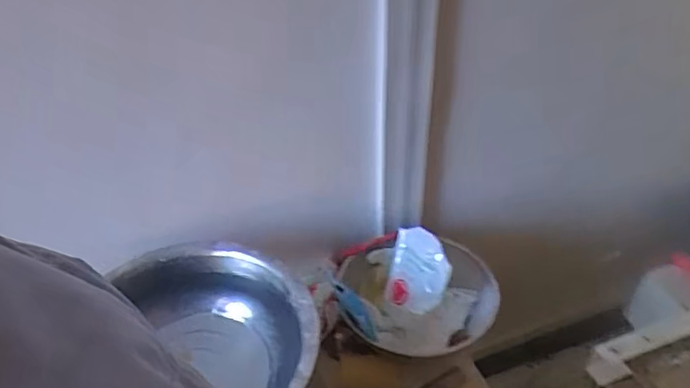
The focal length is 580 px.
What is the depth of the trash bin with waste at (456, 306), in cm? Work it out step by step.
Edge pixels: (340, 305), (499, 305)
Physical size ≈ 24.8 cm
Size in the image = 499 - 340 = 159 px
Depth = focal length * physical size / size in the image = 580 * 24.8 / 159 = 90.5 cm
